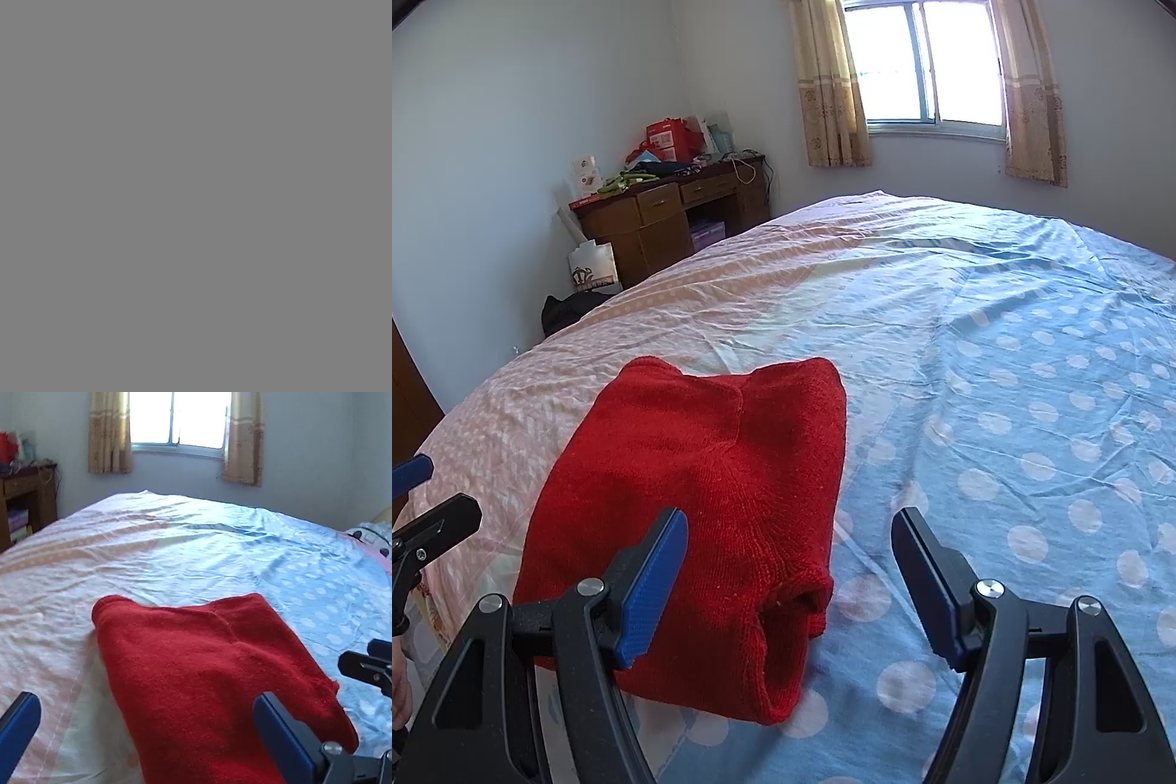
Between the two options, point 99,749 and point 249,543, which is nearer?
point 99,749

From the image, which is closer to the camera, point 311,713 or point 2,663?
point 311,713

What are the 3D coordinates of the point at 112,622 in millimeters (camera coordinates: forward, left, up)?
(235, 81, -34)

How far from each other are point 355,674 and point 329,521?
2.449m

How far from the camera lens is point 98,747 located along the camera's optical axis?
0.539ft

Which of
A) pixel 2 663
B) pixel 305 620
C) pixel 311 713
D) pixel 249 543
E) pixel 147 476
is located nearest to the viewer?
pixel 311 713

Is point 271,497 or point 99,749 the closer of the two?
point 99,749

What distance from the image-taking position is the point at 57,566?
0.407 meters

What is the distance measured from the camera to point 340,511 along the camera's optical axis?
2112 mm

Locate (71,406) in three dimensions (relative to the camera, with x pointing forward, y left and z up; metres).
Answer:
(1.683, 0.995, 1.712)

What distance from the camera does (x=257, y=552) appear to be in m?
0.655

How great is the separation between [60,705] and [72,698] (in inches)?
0.53

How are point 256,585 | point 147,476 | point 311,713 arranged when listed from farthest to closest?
point 147,476, point 256,585, point 311,713

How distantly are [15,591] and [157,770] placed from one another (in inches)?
13.29

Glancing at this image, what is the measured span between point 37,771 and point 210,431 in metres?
2.415

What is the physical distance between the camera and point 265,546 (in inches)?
28.61

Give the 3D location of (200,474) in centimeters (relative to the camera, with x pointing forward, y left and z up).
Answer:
(207.1, -7.6, 98.7)

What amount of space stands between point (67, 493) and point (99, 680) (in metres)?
2.350

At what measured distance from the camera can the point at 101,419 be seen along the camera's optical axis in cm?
170.4

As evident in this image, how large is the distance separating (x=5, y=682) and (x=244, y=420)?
226.6cm

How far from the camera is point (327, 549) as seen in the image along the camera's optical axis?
884 millimetres

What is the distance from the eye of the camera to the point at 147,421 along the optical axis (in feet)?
6.251

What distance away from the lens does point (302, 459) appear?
1947 millimetres
